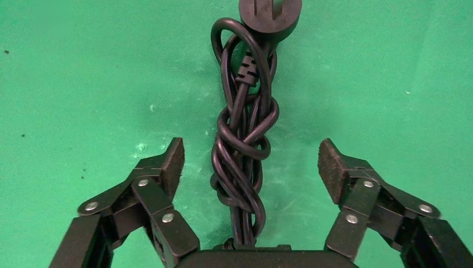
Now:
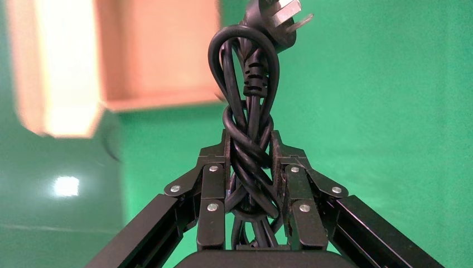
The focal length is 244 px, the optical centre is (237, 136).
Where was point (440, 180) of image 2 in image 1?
[390, 142]
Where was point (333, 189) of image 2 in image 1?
on the gripper
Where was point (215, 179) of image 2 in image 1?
on the gripper
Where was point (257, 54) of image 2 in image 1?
moved
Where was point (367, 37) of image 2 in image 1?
out of view
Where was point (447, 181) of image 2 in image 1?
[399, 146]
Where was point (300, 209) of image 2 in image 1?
on the gripper
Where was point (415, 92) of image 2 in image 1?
out of view
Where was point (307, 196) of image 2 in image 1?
on the gripper
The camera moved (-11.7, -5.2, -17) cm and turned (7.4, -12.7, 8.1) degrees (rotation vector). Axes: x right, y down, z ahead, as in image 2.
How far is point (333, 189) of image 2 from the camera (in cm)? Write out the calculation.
Same point in image 1: it moves with the camera, so can't triangulate
Estimated depth ≈ 10.9 cm
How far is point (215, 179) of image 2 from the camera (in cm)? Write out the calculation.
Same point in image 1: it moves with the camera, so can't triangulate
Estimated depth ≈ 11.0 cm
